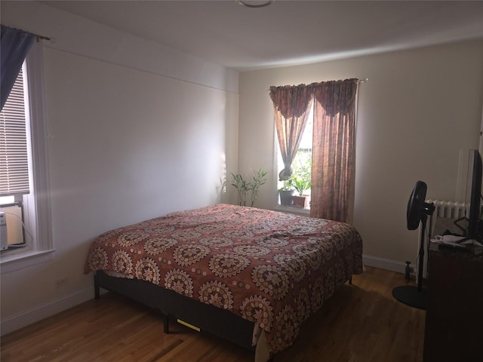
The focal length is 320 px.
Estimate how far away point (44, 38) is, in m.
2.574
